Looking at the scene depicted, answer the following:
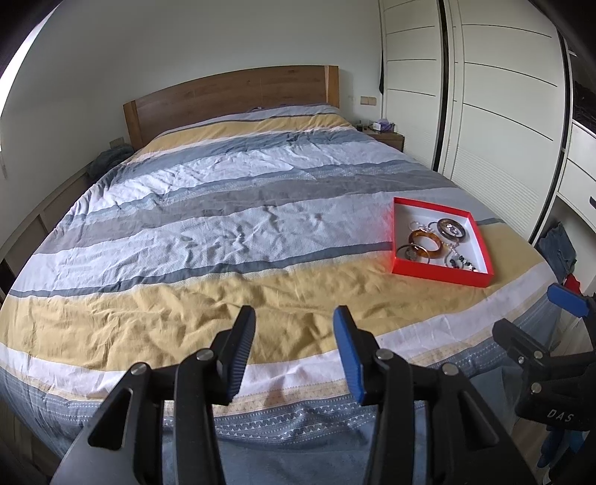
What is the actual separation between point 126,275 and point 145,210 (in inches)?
11.92

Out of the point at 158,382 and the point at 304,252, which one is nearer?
the point at 158,382

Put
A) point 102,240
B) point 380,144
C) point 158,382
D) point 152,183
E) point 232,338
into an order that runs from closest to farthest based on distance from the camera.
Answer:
1. point 158,382
2. point 232,338
3. point 102,240
4. point 152,183
5. point 380,144

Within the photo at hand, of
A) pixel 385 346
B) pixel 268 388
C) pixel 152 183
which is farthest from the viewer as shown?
pixel 152 183

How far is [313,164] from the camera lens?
771mm

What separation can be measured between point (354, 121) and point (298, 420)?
2.261m

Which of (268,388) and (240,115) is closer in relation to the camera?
(268,388)

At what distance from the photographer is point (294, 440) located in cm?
17.0

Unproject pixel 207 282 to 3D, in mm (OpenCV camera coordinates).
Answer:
(-148, 53, 364)

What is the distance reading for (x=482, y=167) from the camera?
0.964m

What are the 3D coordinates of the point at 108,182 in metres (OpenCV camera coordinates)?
(-1.046, -0.382, 0.920)

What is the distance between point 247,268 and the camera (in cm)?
39.2

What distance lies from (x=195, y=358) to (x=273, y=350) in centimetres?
22.1

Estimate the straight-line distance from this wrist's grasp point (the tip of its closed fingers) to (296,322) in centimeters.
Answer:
18.2

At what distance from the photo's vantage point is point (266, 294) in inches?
13.71

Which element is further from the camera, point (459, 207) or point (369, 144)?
point (369, 144)

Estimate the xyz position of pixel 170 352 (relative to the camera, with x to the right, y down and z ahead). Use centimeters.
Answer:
(-17.5, 14.1, 26.3)

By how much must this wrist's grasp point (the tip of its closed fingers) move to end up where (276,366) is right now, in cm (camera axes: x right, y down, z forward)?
(-2.3, 10.7, 12.7)

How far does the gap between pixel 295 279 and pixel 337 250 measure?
9.8 centimetres

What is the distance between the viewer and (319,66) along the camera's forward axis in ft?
4.738

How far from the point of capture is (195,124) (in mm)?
1332

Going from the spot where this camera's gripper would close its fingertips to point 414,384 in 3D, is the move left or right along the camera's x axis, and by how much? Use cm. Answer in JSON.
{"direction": "right", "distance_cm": 4.1}

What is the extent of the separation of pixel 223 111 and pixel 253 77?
377mm

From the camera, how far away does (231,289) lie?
35.3 cm

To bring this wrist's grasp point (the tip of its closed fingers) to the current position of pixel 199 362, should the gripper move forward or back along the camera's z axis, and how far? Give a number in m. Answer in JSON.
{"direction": "back", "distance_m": 0.063}

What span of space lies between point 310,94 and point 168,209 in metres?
1.629

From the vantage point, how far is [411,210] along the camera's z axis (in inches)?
19.17
